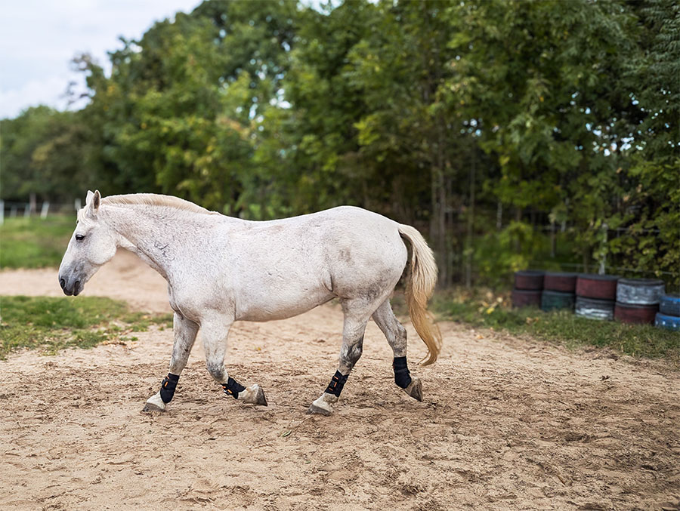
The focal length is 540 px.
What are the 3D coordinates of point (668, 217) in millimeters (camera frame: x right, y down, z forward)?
(4405, -507, 7277)

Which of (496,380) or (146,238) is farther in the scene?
(496,380)

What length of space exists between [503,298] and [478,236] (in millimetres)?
1764

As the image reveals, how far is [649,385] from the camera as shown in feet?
16.4

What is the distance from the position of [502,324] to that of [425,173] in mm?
4580

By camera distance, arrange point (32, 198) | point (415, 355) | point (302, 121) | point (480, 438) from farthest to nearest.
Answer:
point (32, 198) → point (302, 121) → point (415, 355) → point (480, 438)

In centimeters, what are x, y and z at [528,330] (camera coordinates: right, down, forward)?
(253, 100, 727)

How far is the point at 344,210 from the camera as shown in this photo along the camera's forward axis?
14.3ft

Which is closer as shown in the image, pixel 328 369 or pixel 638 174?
pixel 328 369

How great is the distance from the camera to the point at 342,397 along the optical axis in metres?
4.72

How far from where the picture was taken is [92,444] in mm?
3662

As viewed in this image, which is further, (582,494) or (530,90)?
(530,90)

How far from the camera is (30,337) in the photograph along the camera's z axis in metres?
6.64

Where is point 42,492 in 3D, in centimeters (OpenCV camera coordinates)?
(-164, 131, 299)

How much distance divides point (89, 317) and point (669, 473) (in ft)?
24.0

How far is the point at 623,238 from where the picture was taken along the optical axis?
8.12 metres

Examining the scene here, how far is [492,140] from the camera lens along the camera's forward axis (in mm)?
9430

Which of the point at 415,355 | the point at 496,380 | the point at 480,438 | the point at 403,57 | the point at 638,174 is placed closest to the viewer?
the point at 480,438

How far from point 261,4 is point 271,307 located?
2450 cm

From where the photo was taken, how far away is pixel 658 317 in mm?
6859

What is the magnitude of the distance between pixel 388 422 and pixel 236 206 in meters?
13.1

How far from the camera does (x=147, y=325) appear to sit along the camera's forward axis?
7.71 meters

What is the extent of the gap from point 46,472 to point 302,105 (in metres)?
10.7
